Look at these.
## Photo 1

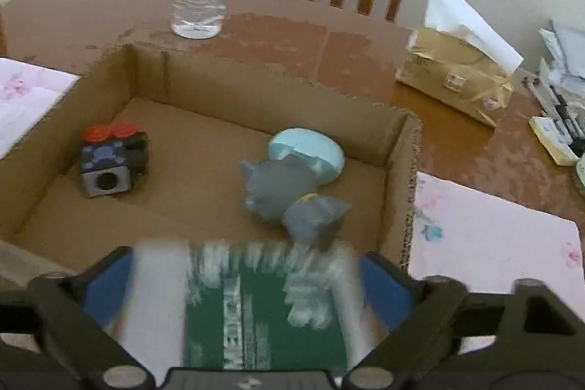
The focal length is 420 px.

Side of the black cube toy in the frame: left.
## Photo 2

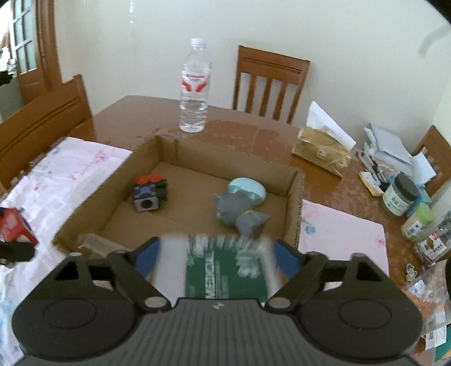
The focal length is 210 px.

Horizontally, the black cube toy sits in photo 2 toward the left.
